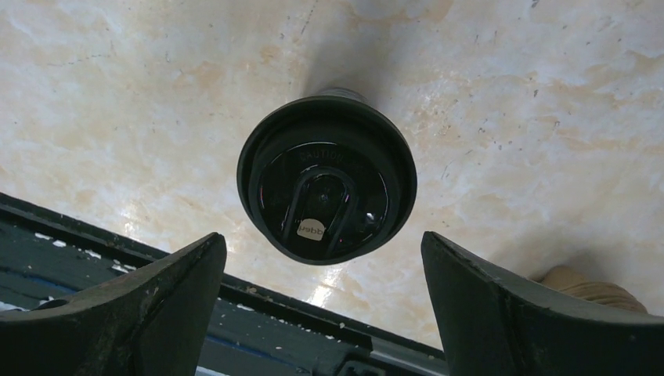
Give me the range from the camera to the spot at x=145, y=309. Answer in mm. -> About 84 millimeters.
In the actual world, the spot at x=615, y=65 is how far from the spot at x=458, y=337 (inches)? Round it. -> About 9 inches.
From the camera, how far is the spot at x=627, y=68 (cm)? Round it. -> About 22 centimeters.
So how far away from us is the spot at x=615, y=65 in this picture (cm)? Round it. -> About 22 centimeters.
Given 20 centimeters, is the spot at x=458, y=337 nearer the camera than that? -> Yes.
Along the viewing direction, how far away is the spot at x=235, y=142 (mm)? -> About 262 millimeters.
